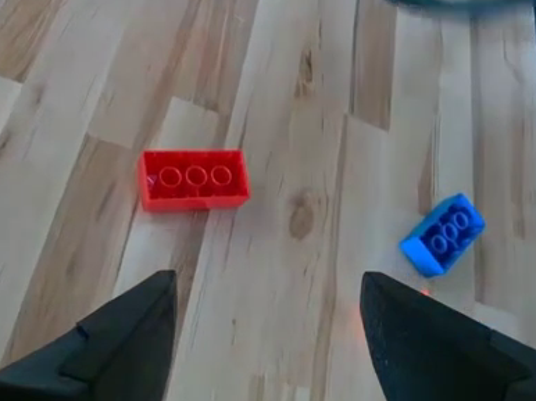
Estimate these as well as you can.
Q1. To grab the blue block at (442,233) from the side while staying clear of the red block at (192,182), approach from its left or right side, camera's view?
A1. right

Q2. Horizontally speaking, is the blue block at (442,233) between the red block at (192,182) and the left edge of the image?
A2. no

